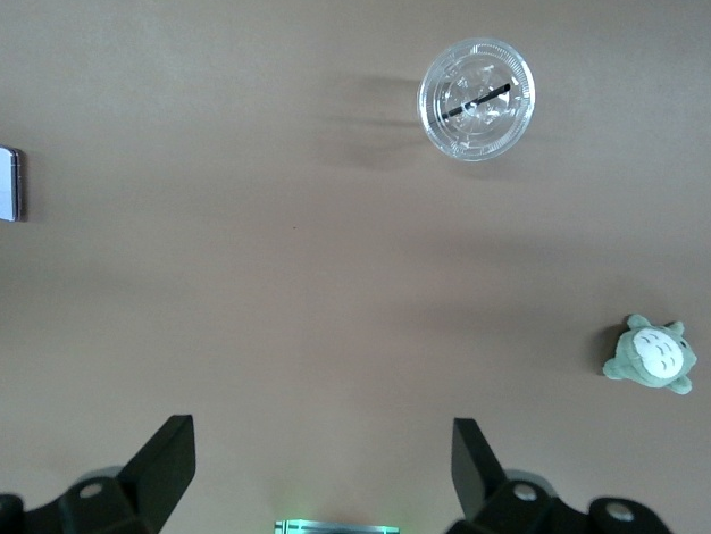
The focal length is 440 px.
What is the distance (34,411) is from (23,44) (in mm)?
472

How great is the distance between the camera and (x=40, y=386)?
59.8 cm

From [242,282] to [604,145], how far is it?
1.541 feet

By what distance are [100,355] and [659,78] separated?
76.9cm

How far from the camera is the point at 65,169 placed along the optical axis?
20.43 inches

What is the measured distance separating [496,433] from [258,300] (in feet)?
1.26

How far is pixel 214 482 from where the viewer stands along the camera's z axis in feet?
2.11

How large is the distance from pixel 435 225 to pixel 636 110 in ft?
0.87

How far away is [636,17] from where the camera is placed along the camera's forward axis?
1.567ft

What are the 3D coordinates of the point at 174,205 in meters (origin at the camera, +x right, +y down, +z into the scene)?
(-0.219, -0.075, 0.531)

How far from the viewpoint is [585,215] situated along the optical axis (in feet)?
1.77

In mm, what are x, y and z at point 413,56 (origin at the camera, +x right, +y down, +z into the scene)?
(65, -235, 488)

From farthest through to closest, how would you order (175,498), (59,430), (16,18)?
1. (59,430)
2. (16,18)
3. (175,498)

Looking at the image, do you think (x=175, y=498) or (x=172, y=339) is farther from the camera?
(x=172, y=339)

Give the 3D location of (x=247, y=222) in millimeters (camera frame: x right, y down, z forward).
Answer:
(-132, -55, 537)

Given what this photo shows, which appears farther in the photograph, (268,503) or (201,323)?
(268,503)

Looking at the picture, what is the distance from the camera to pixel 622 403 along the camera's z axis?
61.1cm

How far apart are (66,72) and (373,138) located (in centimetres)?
35.2

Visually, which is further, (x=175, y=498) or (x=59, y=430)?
(x=59, y=430)

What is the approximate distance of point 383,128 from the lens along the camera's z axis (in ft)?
1.67

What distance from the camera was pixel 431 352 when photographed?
58.7cm

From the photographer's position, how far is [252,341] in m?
0.58

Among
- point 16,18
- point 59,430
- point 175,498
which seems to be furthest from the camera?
point 59,430
